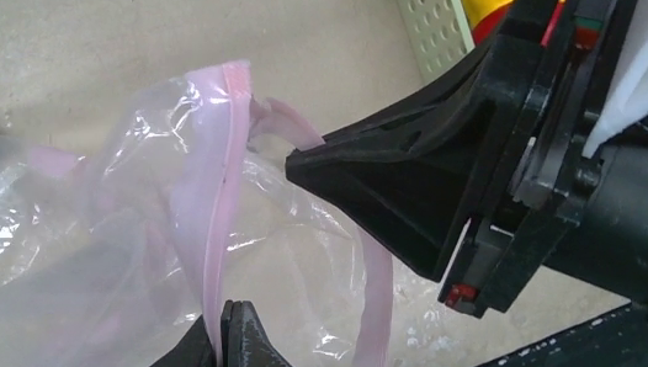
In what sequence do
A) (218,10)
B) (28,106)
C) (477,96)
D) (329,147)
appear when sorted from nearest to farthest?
1. (477,96)
2. (329,147)
3. (28,106)
4. (218,10)

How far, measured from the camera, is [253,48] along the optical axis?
1.270ft

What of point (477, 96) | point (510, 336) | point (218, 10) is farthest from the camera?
point (510, 336)

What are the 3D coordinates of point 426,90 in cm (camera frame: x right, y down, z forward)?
(3.5, -3.2, 19.3)

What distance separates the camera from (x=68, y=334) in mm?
347

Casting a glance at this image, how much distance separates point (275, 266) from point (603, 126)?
279 mm

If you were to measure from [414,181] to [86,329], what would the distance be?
273 mm

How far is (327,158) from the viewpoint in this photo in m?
0.215

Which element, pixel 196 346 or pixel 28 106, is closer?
pixel 196 346

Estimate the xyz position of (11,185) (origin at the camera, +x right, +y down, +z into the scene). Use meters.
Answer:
(-0.212, 0.001, 0.337)

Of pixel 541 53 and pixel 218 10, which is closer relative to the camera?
pixel 541 53

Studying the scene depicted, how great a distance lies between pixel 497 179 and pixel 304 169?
0.090m

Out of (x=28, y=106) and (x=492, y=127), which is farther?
(x=28, y=106)

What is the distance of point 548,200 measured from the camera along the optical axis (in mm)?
131

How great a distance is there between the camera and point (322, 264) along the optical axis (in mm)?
395

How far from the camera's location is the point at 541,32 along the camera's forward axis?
0.152m

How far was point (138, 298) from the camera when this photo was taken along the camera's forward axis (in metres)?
0.358

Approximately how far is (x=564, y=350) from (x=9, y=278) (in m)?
0.431

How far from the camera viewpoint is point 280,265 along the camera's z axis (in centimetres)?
38.3

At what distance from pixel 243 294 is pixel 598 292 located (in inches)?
11.72

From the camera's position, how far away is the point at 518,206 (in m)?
0.167

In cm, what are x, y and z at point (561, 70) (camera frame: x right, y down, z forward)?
(5.9, -2.8, 14.2)

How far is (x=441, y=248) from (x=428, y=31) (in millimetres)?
226
